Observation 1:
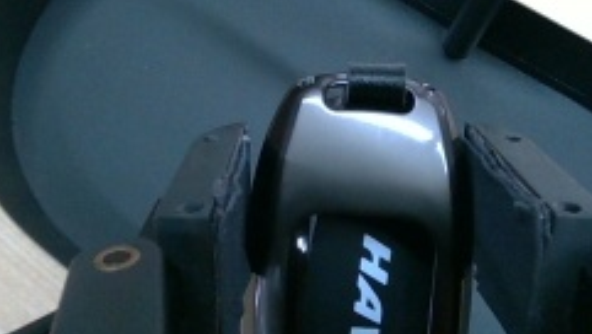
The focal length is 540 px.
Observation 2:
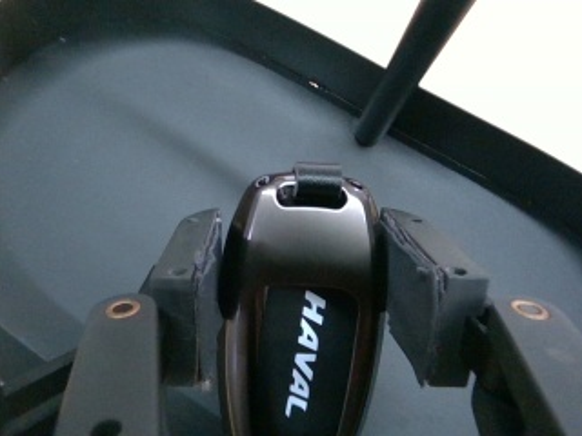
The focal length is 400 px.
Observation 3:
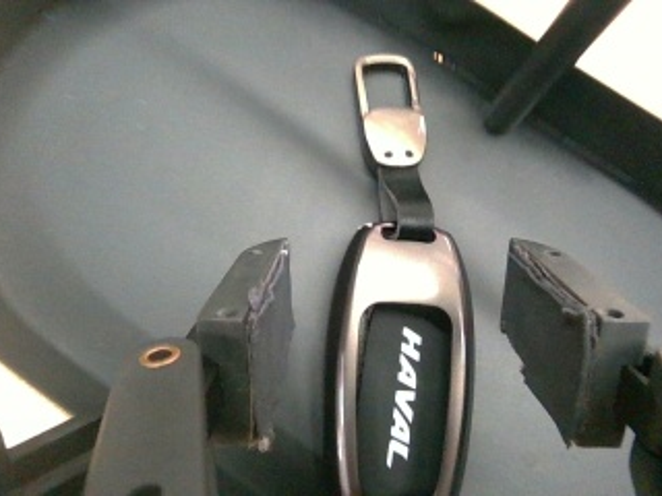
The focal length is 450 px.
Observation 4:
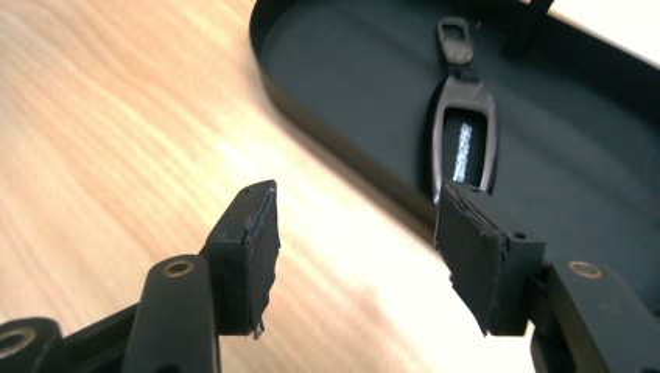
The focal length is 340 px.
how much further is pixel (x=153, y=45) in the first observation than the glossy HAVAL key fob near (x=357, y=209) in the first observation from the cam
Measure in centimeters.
About 12.7 cm.

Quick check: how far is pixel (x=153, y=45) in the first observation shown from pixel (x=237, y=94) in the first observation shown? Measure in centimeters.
About 4.0 cm.

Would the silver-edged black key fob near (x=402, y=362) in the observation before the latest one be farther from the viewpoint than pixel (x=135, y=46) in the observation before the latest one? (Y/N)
N.

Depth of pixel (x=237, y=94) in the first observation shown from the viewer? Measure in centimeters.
About 20.5 cm.

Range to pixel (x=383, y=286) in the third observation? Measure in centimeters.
About 13.0 cm.

